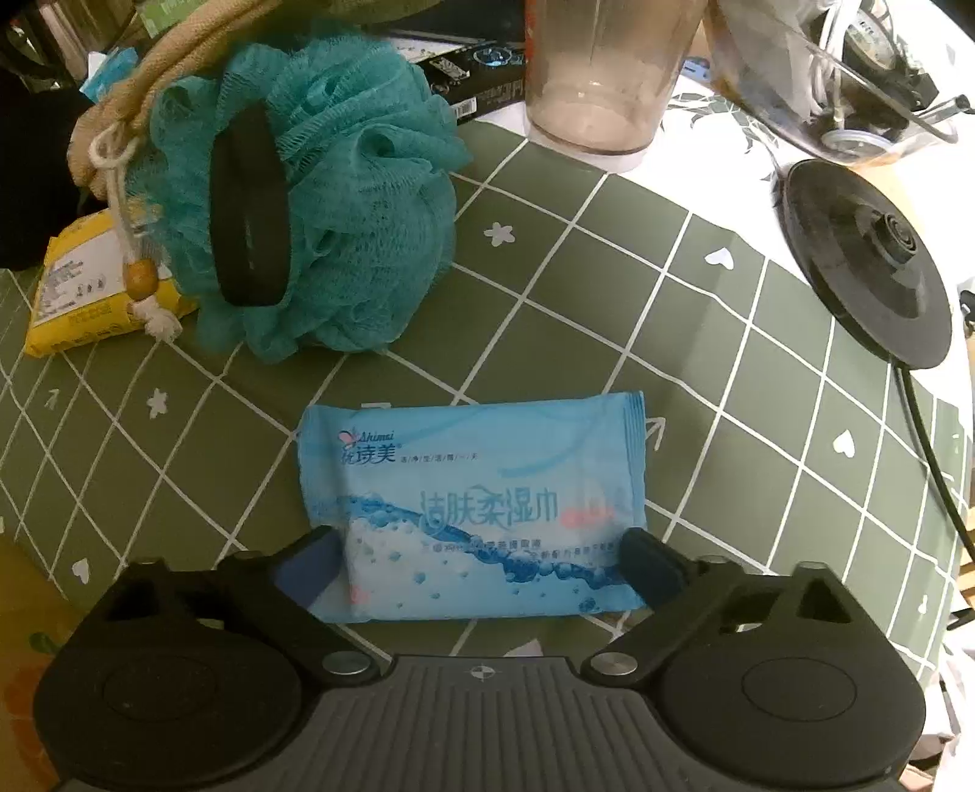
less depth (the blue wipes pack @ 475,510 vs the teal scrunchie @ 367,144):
teal scrunchie
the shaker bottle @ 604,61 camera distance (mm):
138
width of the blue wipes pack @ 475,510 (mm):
69
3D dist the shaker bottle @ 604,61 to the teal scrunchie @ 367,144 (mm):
112
